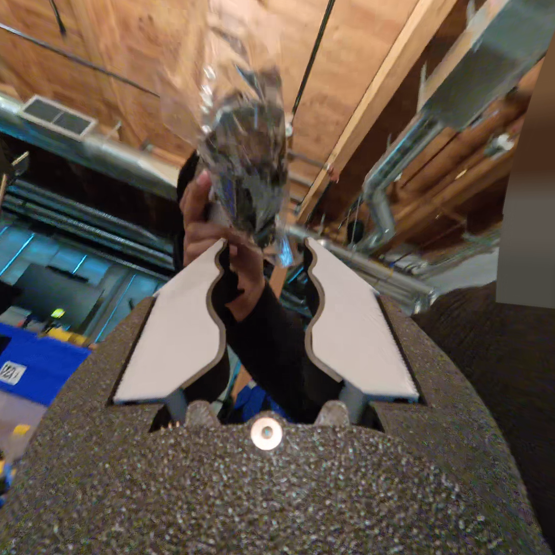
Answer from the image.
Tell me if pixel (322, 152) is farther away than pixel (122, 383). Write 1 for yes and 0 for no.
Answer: 1
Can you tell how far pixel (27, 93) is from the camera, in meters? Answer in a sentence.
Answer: It's 2.97 m away.
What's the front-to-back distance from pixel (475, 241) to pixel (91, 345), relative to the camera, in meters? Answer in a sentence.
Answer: Depth difference is 1.67 m.
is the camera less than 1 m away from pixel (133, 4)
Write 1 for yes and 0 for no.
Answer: 0
